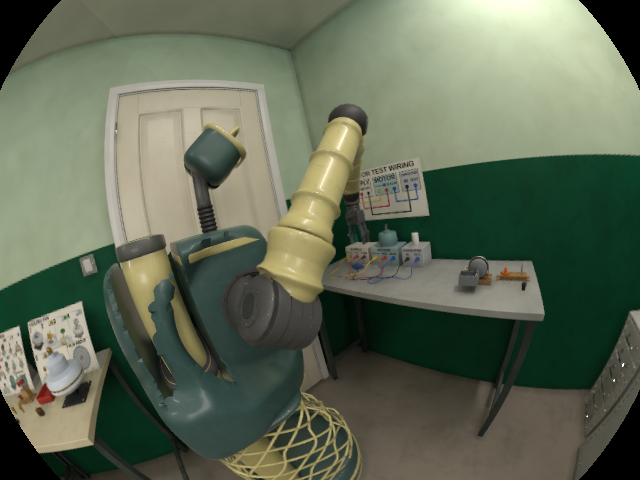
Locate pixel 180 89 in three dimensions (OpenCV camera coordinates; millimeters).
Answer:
(-710, -766, 725)

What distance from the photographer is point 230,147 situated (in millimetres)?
431

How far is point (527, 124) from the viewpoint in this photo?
491 mm

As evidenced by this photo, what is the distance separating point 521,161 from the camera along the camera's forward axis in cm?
57.1

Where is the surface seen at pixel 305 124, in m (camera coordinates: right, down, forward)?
(-0.107, -0.850, 1.407)

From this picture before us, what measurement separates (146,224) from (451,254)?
1.44m

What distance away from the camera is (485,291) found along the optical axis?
58.1 cm

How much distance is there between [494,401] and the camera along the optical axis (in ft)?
1.91

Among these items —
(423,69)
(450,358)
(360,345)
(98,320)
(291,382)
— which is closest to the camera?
(291,382)

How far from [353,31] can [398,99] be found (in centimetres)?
62.2

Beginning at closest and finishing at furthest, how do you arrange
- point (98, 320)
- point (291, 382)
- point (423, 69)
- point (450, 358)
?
point (291, 382) → point (98, 320) → point (423, 69) → point (450, 358)

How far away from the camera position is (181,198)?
80.2cm

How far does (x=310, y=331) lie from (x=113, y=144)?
3.484 ft

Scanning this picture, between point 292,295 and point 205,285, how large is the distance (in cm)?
18.3

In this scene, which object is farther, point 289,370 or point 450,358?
point 450,358

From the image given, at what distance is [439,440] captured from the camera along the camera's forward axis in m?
0.62

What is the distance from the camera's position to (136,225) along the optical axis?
0.66 m

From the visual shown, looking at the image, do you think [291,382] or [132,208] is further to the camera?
[132,208]

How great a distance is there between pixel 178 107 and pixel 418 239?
54.17 inches

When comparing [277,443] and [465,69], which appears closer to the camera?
[465,69]

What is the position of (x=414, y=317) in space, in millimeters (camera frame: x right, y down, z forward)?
(598, 490, 1196)

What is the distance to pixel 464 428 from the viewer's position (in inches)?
24.49

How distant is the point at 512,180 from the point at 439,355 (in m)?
1.12
